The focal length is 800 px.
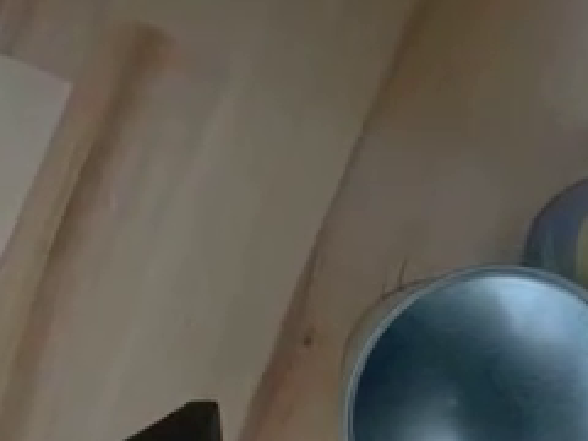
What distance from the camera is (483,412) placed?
16.7 cm

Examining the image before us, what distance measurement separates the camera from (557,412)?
0.545 ft

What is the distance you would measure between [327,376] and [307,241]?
4.5cm

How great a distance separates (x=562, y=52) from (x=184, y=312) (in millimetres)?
154

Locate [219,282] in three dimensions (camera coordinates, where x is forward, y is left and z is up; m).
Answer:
(0.266, 0.024, -0.021)

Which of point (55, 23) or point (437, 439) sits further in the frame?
point (55, 23)

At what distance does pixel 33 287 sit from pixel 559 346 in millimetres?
176

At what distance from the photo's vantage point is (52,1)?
0.279m

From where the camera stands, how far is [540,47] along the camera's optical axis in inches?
10.59

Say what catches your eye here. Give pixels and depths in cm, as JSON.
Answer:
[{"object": "table can", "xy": [493, 415], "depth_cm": 16.7}]

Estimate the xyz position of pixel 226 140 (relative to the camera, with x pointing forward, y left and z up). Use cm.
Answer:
(27.1, 2.1, 2.6)

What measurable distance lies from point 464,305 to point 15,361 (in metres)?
0.163

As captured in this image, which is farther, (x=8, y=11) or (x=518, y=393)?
(x=8, y=11)

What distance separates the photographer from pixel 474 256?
263mm

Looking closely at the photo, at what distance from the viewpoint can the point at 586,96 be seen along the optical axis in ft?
0.874

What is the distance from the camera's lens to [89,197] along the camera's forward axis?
27.2 centimetres

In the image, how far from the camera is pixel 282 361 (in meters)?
0.262
